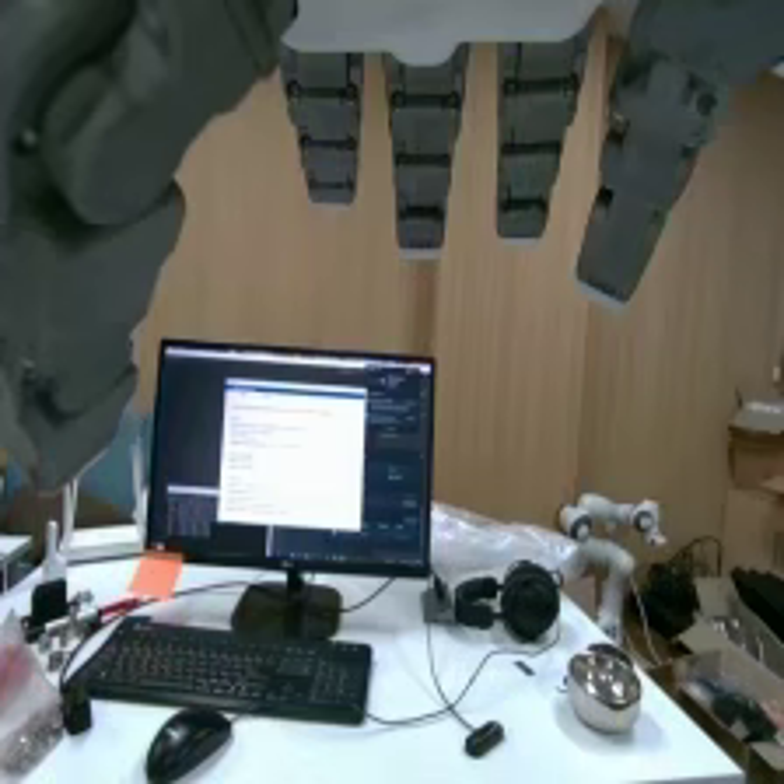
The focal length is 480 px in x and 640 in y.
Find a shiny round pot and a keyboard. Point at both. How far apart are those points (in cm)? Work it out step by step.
Shiny round pot: pixel (603, 691), depth ~ 72.1 cm
Keyboard: pixel (229, 670), depth ~ 74.8 cm
Gap in the image plane ~ 57.6 cm
Depth gap = 74.8 - 72.1 = 2.7 cm
Distance = sqrt(gap in the image plane**2 + depth gap**2) = sqrt(57.6**2 + 2.7**2) = 57.7 cm
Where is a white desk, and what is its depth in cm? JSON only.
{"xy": [411, 743], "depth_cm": 66.1}
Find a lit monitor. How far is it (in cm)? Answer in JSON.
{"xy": [292, 460], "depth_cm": 92.6}
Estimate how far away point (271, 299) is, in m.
2.51
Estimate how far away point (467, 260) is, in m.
2.50
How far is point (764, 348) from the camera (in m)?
2.98
